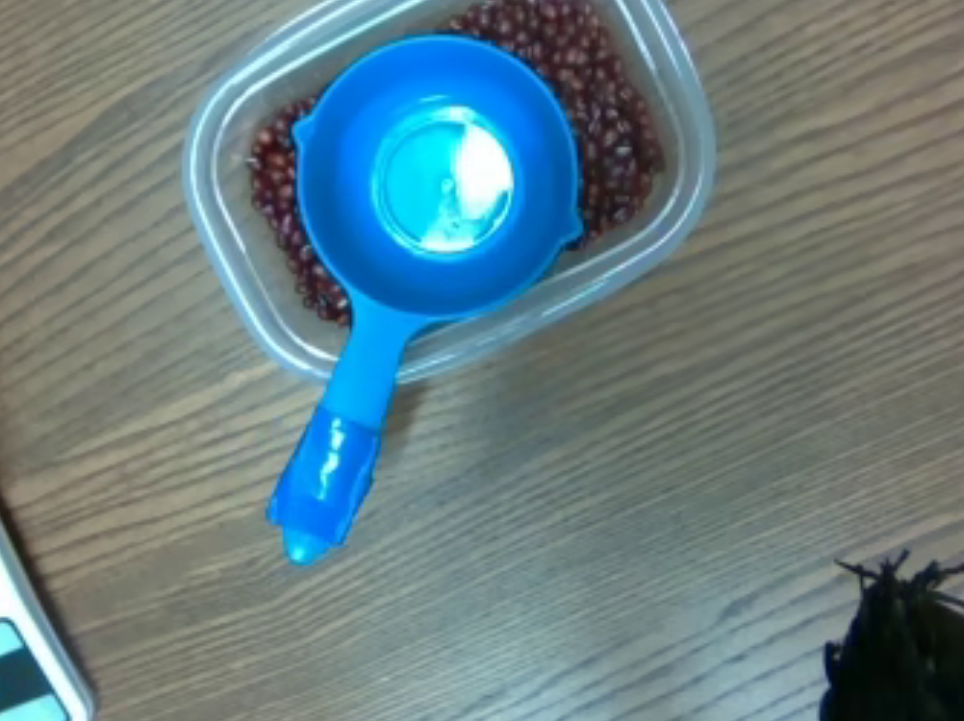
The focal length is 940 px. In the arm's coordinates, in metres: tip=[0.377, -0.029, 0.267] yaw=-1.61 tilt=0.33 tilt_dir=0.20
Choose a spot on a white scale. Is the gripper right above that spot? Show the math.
White scale: at (10, 708)
Where the gripper would land: (449, 326)
Error right in the picture: about -0.182 m
Error up in the picture: about -0.175 m
Picture right, in the arm's axes = (cos(yaw), sin(yaw)) = (cos(-1.61), sin(-1.61)) = (-0.039, -0.999)
Picture up, in the arm's axes = (-sin(yaw), cos(yaw)) = (0.999, -0.039)
Move = error right * picture right + error up * picture up = -0.182 * (-0.039, -0.999) + (-0.175) * (0.999, -0.039) = (-0.168, 0.189) m
Goal = tip + move = (0.377, -0.029) + (-0.168, 0.189) = (0.209, 0.160) m
Length of the move = sqrt((-0.168)^2 + 0.189^2) = 0.253 m
Lined up (within 0.02 m)? 0.253 >= 0.02, so no
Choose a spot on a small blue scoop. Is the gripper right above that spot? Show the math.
Small blue scoop: at (434, 139)
Where the gripper would land: (449, 326)
Error right in the picture: about -0.006 m
Error up in the picture: about 0.059 m
Picture right, in the arm's axes = (cos(yaw), sin(yaw)) = (cos(-1.61), sin(-1.61)) = (-0.039, -0.999)
Picture up, in the arm's axes = (-sin(yaw), cos(yaw)) = (0.999, -0.039)
Move = error right * picture right + error up * picture up = -0.006 * (-0.039, -0.999) + 0.059 * (0.999, -0.039) = (0.059, 0.004) m
Goal = tip + move = (0.377, -0.029) + (0.059, 0.004) = (0.436, -0.025) m
Length of the move = sqrt(0.059^2 + 0.004^2) = 0.059 m
Lined up (within 0.02 m)? 0.059 >= 0.02, so no
